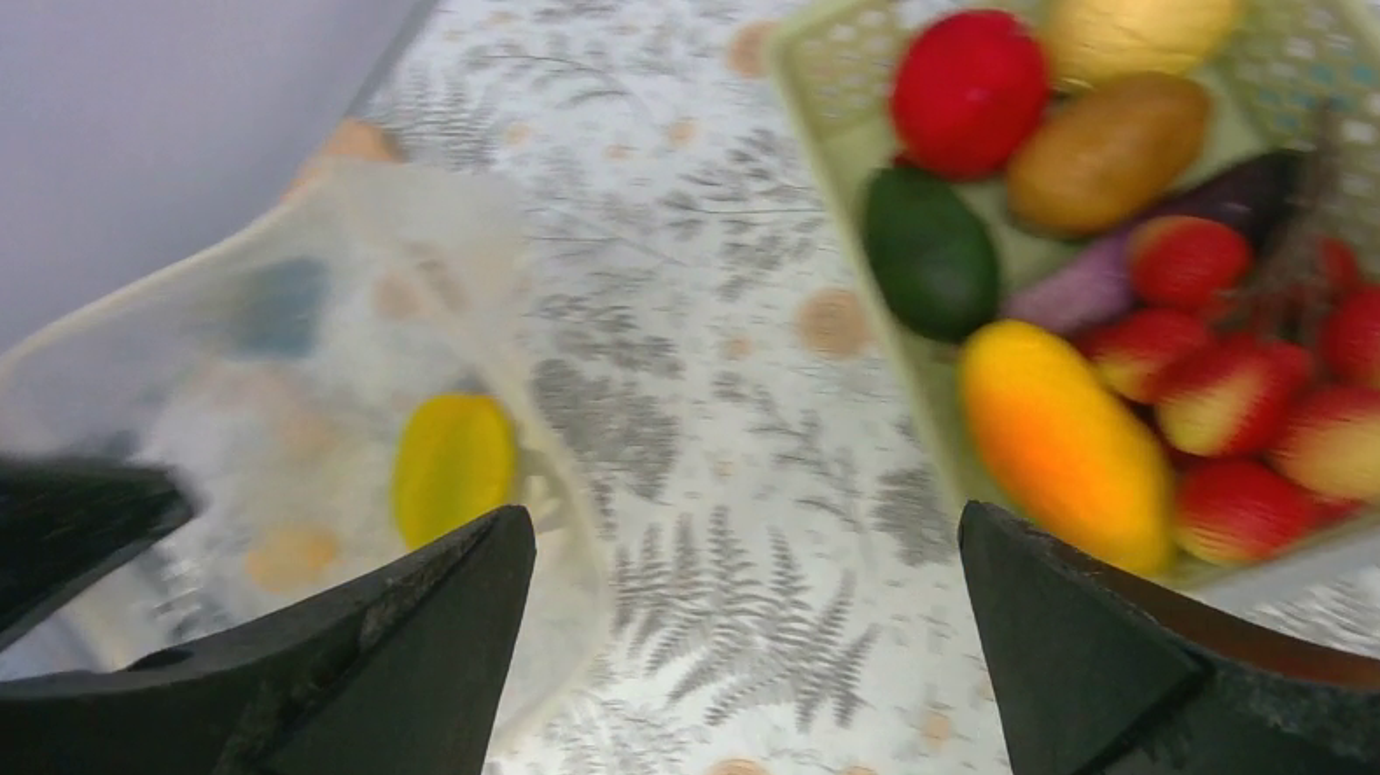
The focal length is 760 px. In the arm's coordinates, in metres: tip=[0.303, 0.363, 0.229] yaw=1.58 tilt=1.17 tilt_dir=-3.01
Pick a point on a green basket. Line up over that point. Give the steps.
Green basket: at (1310, 51)
Where the gripper would land: (885, 591)
Error right in the picture ~ 0.191 m
Error up in the picture ~ 0.203 m
Picture right, in the arm's axes = (cos(yaw), sin(yaw)) = (cos(1.58), sin(1.58)) = (-0.009, 1.000)
Picture up, in the arm's axes = (-sin(yaw), cos(yaw)) = (-1.000, -0.009)
Move = error right * picture right + error up * picture up = 0.191 * (-0.009, 1.000) + 0.203 * (-1.000, -0.009) = (-0.205, 0.189) m
Goal = tip + move = (0.303, 0.363) + (-0.205, 0.189) = (0.098, 0.552) m
Distance to move = sqrt((-0.205)**2 + 0.189**2) = 0.279 m
Lined up already (within 0.02 m)? 0.279 >= 0.02, so no
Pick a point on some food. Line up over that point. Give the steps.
Food: at (1094, 167)
Where the gripper would land: (885, 591)
Error right in the picture ~ 0.104 m
Error up in the picture ~ 0.165 m
Picture right, in the arm's axes = (cos(yaw), sin(yaw)) = (cos(1.58), sin(1.58)) = (-0.009, 1.000)
Picture up, in the arm's axes = (-sin(yaw), cos(yaw)) = (-1.000, -0.009)
Move = error right * picture right + error up * picture up = 0.104 * (-0.009, 1.000) + 0.165 * (-1.000, -0.009) = (-0.166, 0.103) m
Goal = tip + move = (0.303, 0.363) + (-0.166, 0.103) = (0.137, 0.466) m
Distance to move = sqrt((-0.166)**2 + 0.103**2) = 0.195 m
Lined up already (within 0.02 m)? 0.195 >= 0.02, so no
